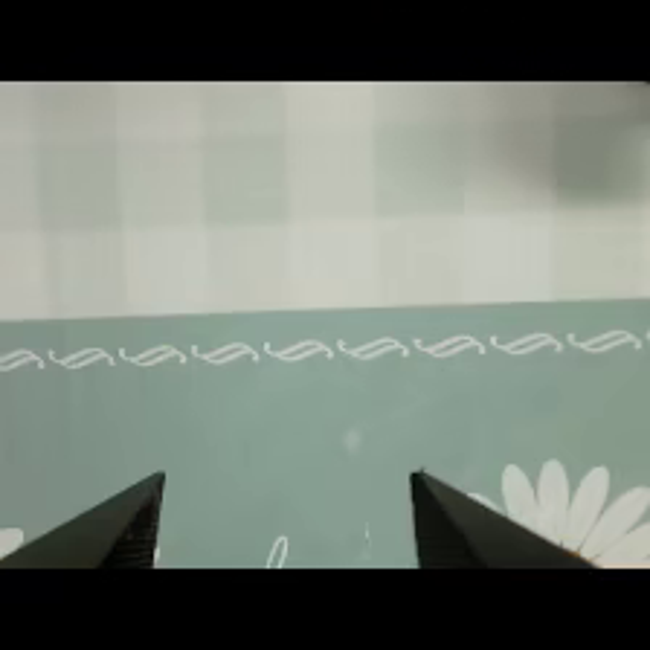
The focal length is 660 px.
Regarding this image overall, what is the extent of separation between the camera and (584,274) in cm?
30.7

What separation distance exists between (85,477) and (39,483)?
24mm

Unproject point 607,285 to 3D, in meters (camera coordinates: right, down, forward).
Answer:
(0.150, -0.035, 0.307)

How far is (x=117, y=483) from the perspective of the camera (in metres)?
0.331

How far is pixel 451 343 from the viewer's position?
0.314m

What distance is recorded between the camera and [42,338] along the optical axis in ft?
1.067

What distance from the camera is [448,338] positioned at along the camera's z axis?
0.314m

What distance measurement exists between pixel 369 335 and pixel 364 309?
1.3cm

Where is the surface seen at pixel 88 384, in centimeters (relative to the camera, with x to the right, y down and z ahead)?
(-9.5, 1.1, 32.6)

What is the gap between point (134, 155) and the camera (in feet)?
1.026

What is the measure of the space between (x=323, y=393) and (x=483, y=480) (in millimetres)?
87

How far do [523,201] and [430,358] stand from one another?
3.27 inches

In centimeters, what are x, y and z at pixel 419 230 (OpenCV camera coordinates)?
(6.4, -6.1, 30.9)

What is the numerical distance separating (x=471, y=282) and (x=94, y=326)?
181 mm

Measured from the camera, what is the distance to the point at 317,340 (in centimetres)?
31.8

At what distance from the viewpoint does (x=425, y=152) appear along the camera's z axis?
306 mm

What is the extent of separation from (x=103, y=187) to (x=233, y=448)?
140mm

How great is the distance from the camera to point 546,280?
308mm
